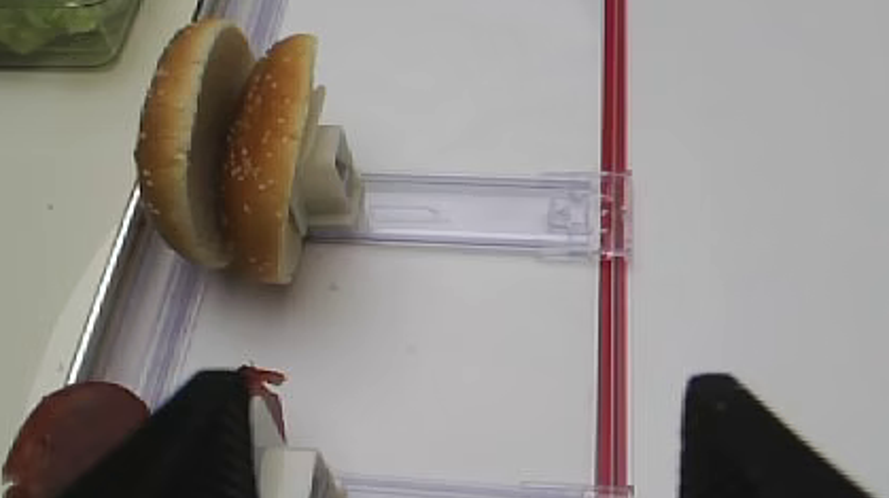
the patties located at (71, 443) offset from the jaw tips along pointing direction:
0.158 m
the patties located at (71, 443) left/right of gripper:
left
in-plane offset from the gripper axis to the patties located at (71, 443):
0.116 m to the left, then 0.116 m down
